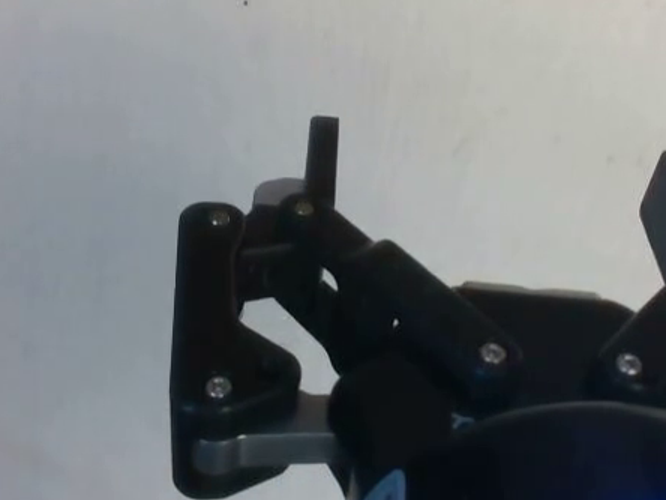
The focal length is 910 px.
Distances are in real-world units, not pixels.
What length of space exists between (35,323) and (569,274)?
0.335 meters

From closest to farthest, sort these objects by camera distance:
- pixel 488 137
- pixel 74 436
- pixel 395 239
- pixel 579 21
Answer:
pixel 579 21 → pixel 488 137 → pixel 395 239 → pixel 74 436

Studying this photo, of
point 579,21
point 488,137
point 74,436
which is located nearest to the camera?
point 579,21

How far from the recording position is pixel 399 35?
47.4 centimetres

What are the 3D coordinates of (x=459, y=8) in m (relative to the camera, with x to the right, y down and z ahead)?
(0.064, -0.121, 0.465)

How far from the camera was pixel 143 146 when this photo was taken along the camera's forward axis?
1.691ft

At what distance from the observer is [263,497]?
65.8 cm

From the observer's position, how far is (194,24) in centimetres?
47.7

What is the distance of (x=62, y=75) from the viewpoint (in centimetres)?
49.6

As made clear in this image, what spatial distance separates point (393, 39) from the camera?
1.559 feet

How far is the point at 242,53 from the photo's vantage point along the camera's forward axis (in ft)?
1.588

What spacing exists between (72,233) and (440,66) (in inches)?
9.34

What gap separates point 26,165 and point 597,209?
326mm

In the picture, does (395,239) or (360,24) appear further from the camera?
(395,239)

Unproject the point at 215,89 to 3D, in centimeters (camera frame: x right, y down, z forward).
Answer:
(-6.3, -8.6, 49.5)

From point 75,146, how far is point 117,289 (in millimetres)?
96

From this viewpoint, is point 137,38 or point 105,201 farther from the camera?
point 105,201

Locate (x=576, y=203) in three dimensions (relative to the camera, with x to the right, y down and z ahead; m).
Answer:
(0.139, -0.026, 0.519)

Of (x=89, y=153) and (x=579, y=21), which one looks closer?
(x=579, y=21)

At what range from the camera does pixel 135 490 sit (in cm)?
66.2

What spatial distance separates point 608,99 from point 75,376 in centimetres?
37.6

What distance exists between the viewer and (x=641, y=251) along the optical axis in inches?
20.96

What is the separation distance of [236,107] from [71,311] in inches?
7.09
